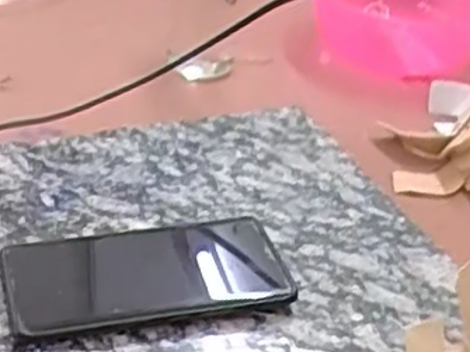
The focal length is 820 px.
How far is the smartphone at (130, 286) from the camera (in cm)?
47.5
